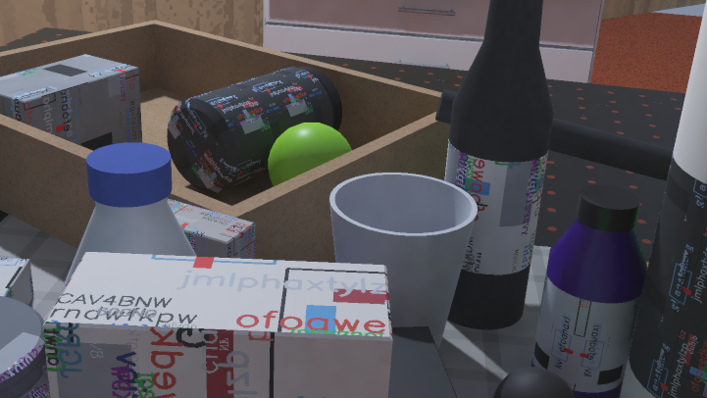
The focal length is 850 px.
Length of the straight line joining the cup at pixel (x=406, y=256) and the bottle at pixel (x=592, y=298)? Answer in millimetres. Tell me briefly.
Answer: The distance is about 98 millimetres.
Length of the straight line joining the jar at pixel (x=246, y=124) and the box at pixel (x=419, y=382)? Answer in millimetres. Tell me briefly.
Answer: The distance is about 321 millimetres.
Length of the straight line joining the spot at (x=160, y=364) and the spot at (x=666, y=334)? Answer in millimetres. Tell me briefly.
Answer: The distance is about 274 millimetres.
Length of the straight line joining the spot at (x=61, y=154) and the spot at (x=601, y=336)? Answer in millimetres. Tell me briefly.
Answer: The distance is about 372 millimetres.
Length of the straight line joining the spot at (x=459, y=167) and the spot at (x=361, y=100)? Answer in millimetres. Tell me briefly.
Answer: The distance is about 285 millimetres.
Camera-to-jar at pixel (x=246, y=124) range? Answer in millimetres. Tell me briefly.
Answer: The jar at pixel (x=246, y=124) sits about 667 millimetres away.
